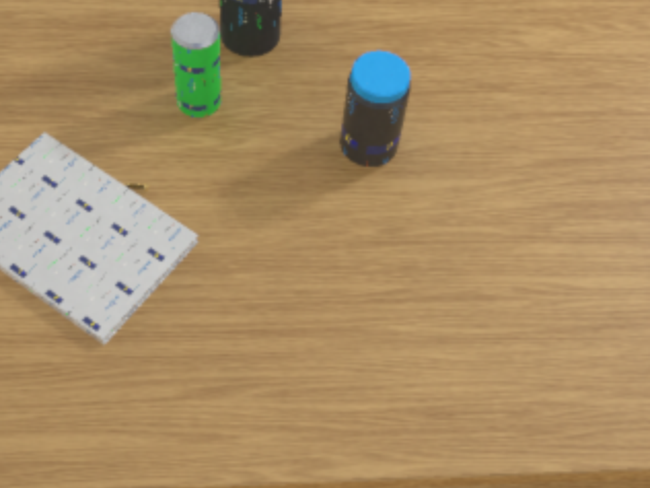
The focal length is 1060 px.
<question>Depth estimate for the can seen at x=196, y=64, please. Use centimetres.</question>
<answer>116 centimetres</answer>
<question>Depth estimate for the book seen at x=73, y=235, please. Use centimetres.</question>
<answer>115 centimetres</answer>
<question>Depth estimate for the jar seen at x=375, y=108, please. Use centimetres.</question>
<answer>113 centimetres</answer>
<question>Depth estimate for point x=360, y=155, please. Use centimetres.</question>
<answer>121 centimetres</answer>
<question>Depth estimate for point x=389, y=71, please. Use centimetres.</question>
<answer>113 centimetres</answer>
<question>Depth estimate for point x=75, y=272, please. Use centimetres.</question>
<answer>113 centimetres</answer>
